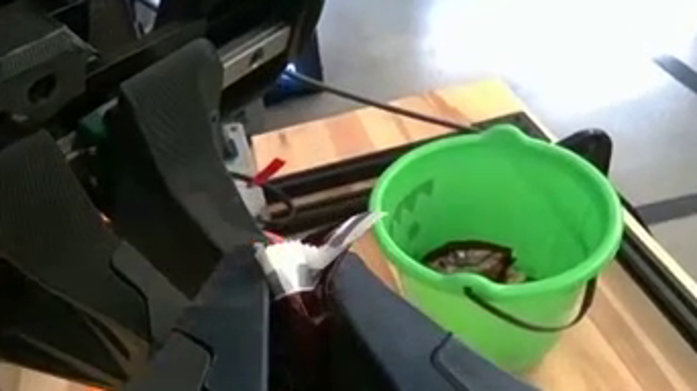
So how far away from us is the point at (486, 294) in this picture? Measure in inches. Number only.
16.8

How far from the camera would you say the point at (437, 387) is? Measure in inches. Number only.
2.6

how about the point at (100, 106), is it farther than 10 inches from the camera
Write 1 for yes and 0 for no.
0

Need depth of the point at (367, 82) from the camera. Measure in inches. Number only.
99.0

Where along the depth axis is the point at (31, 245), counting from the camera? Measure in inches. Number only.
4.4

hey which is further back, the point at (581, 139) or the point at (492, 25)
point at (492, 25)

